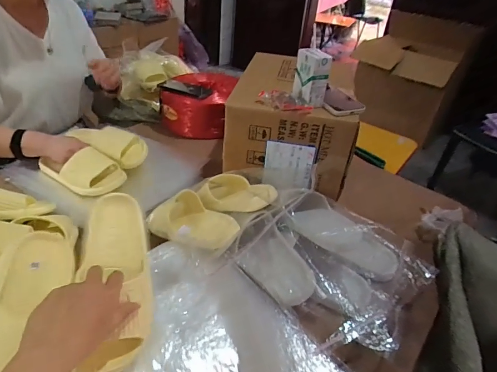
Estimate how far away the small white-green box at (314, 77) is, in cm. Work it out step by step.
Opposite edges: (316, 48), (306, 104)
Physical size across the view ≈ 12.0 cm
Size in pixels = √((316 − 306)² + (104 − 48)²) = 57 px
Focal length ≈ 350 px
Depth = focal length × physical size ÷ size in pixels = 350 × 12.0 ÷ 57 = 73.7 cm
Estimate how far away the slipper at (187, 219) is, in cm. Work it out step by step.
Opposite edges: (161, 204), (224, 246)
Physical size across the view ≈ 14.7 cm
Size in pixels = √((224 − 161)² + (246 − 204)²) = 76 px
Depth = focal length × physical size ÷ size in pixels = 350 × 14.7 ÷ 76 = 67.7 cm
